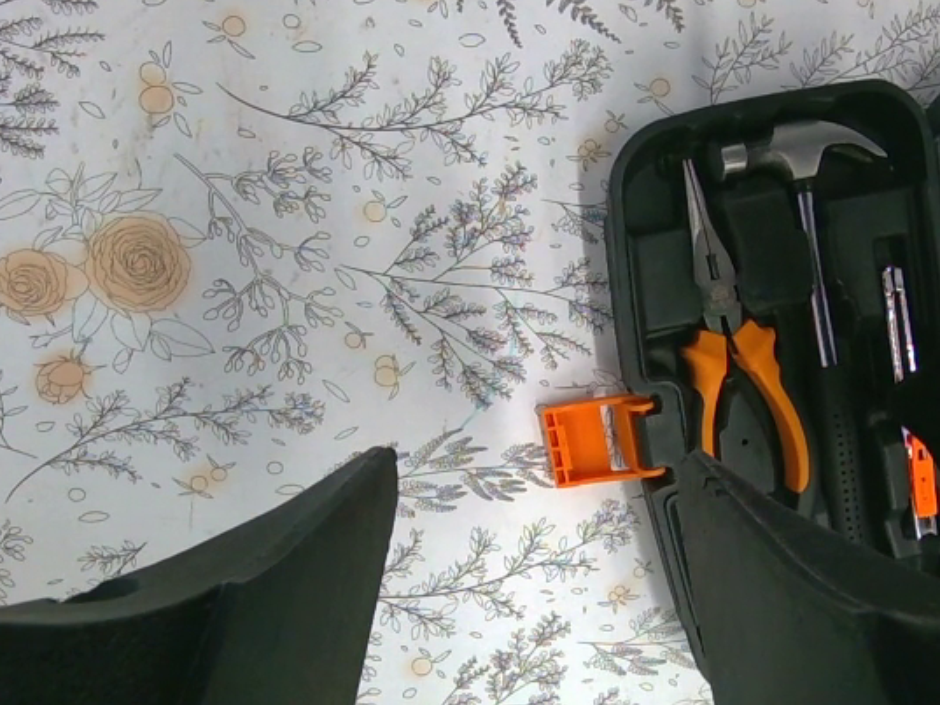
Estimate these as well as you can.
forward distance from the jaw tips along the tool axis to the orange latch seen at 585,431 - 3.6 in.
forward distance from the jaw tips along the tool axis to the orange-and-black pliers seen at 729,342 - 4.5 in.
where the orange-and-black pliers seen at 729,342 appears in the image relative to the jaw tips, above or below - Above.
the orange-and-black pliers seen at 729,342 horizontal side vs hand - Right.
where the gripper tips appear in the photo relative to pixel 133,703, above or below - Above.
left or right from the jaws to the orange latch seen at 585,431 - Right.
